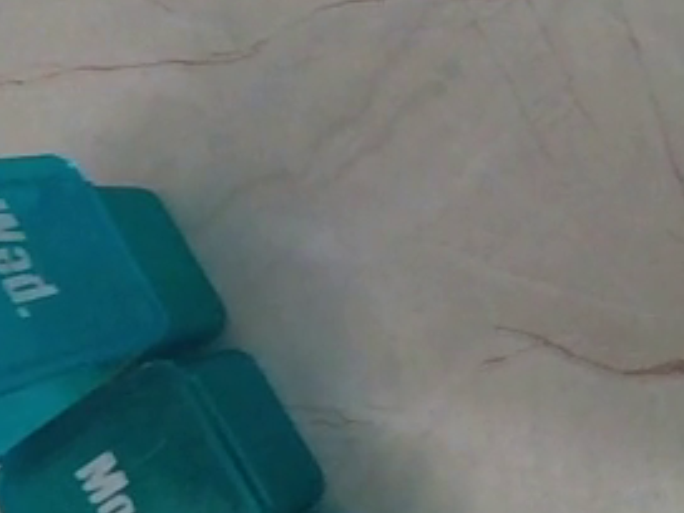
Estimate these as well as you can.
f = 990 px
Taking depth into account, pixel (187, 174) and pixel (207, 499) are 50 mm apart.
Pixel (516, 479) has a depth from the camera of 134 mm.
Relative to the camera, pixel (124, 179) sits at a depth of 155 mm.
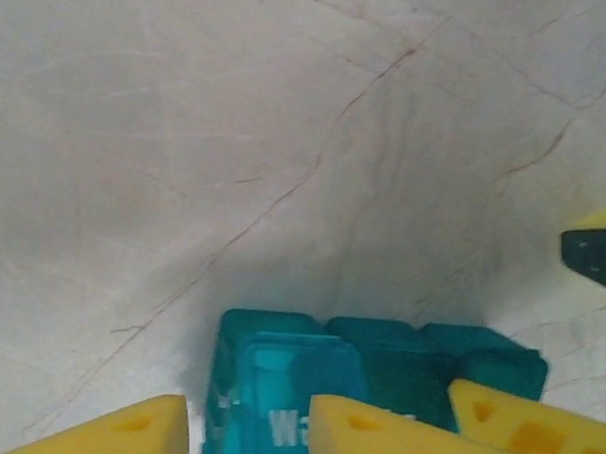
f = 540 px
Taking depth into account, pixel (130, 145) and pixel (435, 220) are 84 mm apart.
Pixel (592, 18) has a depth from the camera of 156 mm.
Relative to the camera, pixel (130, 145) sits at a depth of 120 mm.
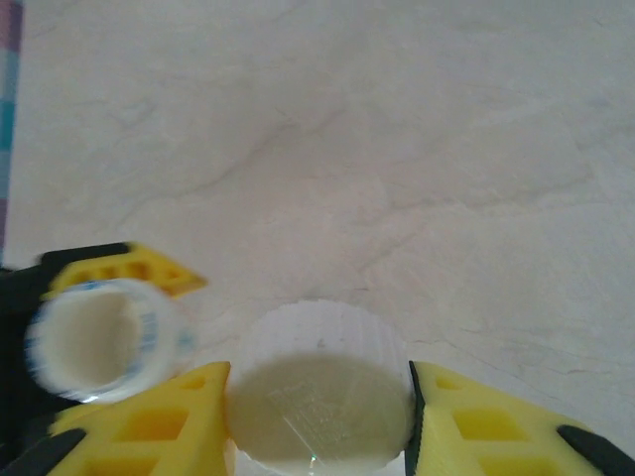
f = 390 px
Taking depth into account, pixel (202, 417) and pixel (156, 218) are 460 mm apart.
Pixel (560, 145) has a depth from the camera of 301 mm.
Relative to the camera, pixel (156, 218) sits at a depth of 489 mm.
